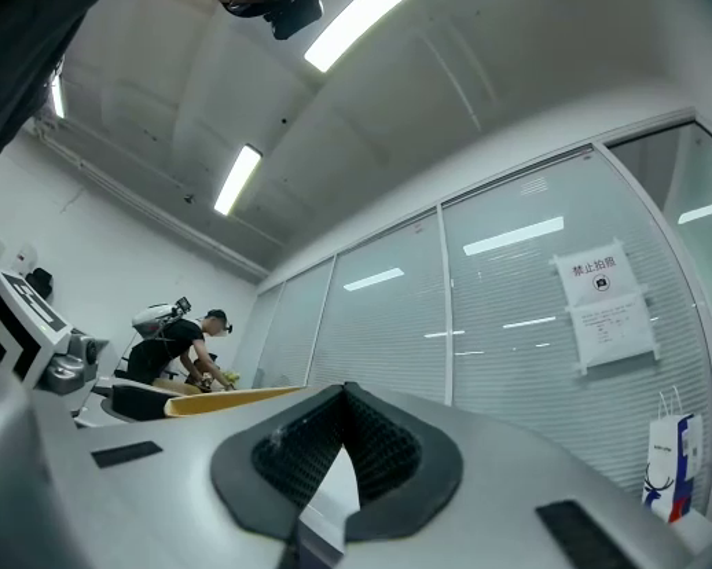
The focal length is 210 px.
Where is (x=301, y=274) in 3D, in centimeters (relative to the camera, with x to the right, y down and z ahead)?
(-63.6, -12.1, 238.4)

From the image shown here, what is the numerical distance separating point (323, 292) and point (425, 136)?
1923 millimetres

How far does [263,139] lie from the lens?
7.125 ft

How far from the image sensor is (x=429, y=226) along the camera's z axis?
1323 mm

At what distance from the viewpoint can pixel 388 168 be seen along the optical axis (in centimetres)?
211.7

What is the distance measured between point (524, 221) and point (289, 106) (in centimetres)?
247.3

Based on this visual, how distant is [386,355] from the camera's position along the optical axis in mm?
1103

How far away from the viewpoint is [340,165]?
2368 mm

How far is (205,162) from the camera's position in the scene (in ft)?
7.948

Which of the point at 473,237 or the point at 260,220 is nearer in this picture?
the point at 473,237

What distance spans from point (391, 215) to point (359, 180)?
1.143m

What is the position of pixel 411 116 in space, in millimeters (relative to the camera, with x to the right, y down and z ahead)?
(581, -1694, 1733)

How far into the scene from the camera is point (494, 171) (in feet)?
3.684

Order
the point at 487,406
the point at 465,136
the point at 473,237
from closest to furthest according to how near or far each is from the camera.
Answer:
the point at 487,406 → the point at 473,237 → the point at 465,136

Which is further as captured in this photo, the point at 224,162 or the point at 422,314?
the point at 224,162

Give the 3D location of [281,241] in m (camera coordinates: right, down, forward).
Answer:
(-1.372, -0.797, 3.633)

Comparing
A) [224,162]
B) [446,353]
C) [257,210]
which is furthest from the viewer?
[257,210]

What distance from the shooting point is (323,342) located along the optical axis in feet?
4.978

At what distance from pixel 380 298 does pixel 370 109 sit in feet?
6.288

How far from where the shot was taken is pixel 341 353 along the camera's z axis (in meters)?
1.338

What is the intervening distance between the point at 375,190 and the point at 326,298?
124.2 cm

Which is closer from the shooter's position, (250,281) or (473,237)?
(473,237)

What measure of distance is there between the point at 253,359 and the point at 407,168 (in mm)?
2703
